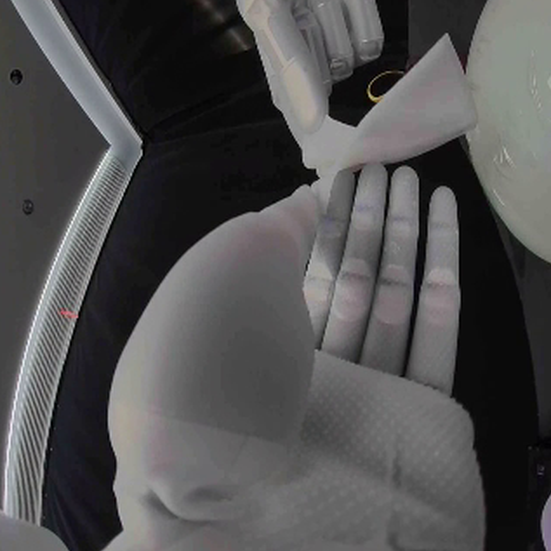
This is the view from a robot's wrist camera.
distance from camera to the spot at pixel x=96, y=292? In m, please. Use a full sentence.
The distance from the camera to the spot at pixel x=96, y=292 is 1.10 m.
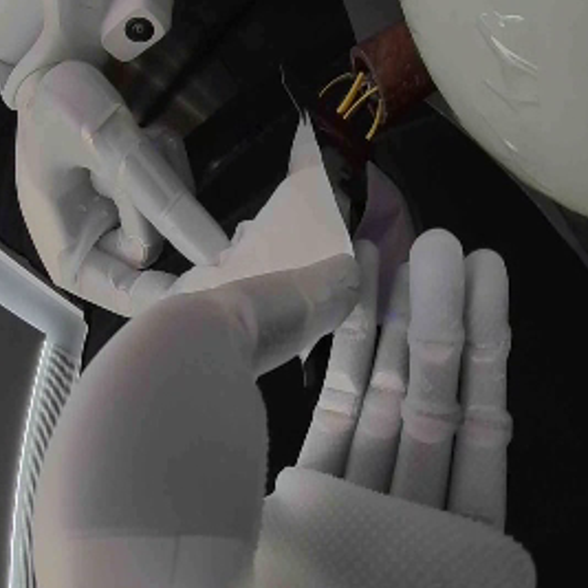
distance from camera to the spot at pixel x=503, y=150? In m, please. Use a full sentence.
The distance from the camera to the spot at pixel x=503, y=150 is 0.08 m.
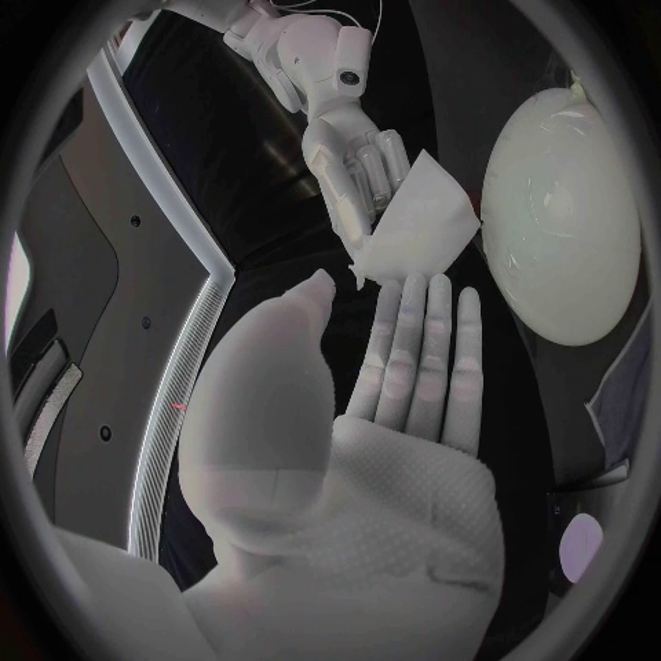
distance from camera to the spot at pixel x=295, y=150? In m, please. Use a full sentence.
The distance from the camera to the spot at pixel x=295, y=150 is 0.83 m.
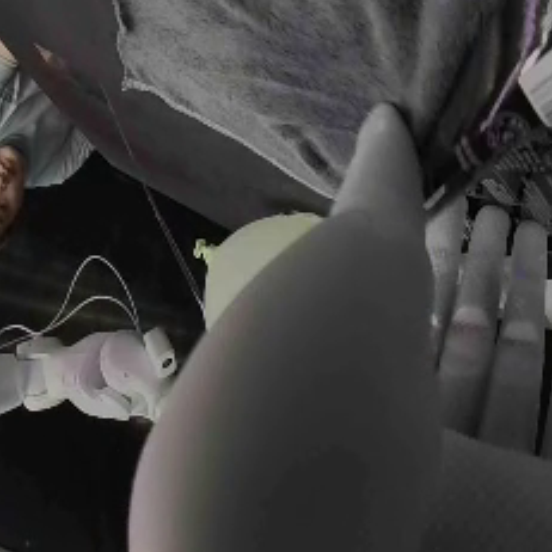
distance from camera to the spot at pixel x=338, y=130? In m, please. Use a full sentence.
The distance from the camera to the spot at pixel x=338, y=130 is 0.15 m.
